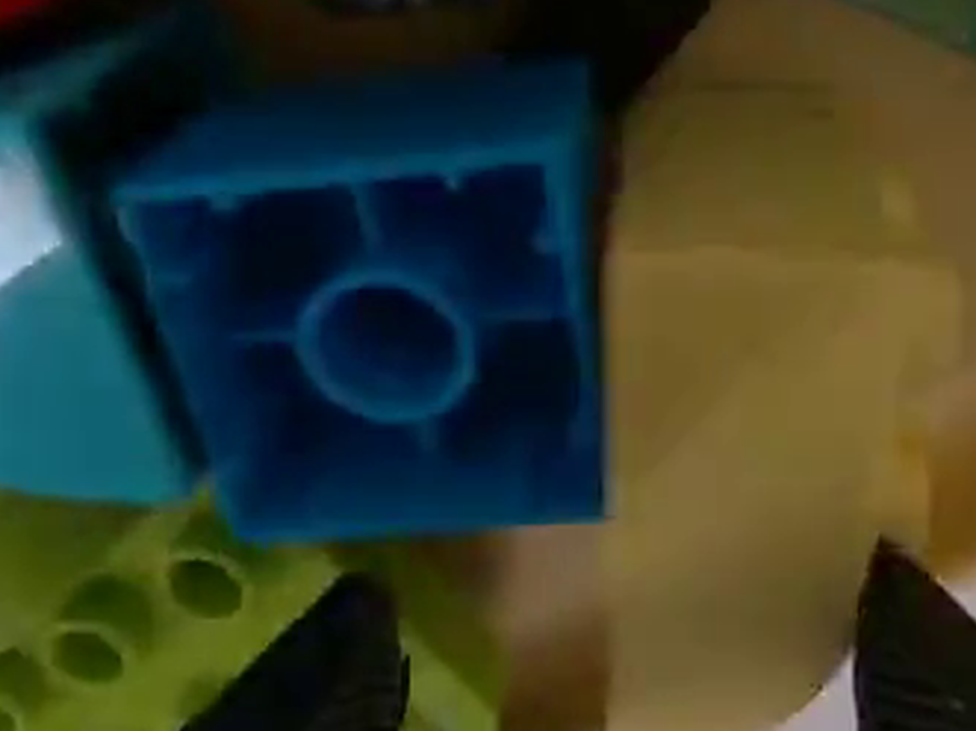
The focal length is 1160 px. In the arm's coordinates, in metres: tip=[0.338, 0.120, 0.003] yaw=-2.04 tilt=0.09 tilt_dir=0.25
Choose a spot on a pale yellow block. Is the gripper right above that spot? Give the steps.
Pale yellow block: at (747, 405)
Spot straight below the gripper: (629, 623)
Error right in the image ≈ 0.009 m
Error up in the image ≈ 0.025 m
Image right, in the arm's axes = (cos(yaw), sin(yaw)) = (cos(-2.04), sin(-2.04)) = (-0.452, -0.892)
Image up, in the arm's axes = (-sin(yaw), cos(yaw)) = (0.892, -0.452)
Move = error right × image right + error up × image up = 0.009 × (-0.452, -0.892) + 0.025 × (0.892, -0.452) = (0.018, -0.019) m
New position = tip + move = (0.338, 0.120) + (0.018, -0.019) = (0.356, 0.101) m
Distance to move = √(0.018² + (-0.019)²) = 0.026 m
Lined up (within 0.02 m)? 0.026 ≥ 0.02, so no
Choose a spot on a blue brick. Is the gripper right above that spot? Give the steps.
Blue brick: at (370, 310)
Spot straight below the gripper: (629, 623)
Error right in the image ≈ -0.019 m
Error up in the image ≈ 0.029 m
Image right, in the arm's axes = (cos(yaw), sin(yaw)) = (cos(-2.04), sin(-2.04)) = (-0.452, -0.892)
Image up, in the arm's axes = (-sin(yaw), cos(yaw)) = (0.892, -0.452)
Move = error right × image right + error up × image up = -0.019 × (-0.452, -0.892) + 0.029 × (0.892, -0.452) = (0.034, 0.004) m
New position = tip + move = (0.338, 0.120) + (0.034, 0.004) = (0.372, 0.124) m
Distance to move = √(0.034² + 0.004²) = 0.034 m
Lined up (within 0.02 m)? 0.034 ≥ 0.02, so no
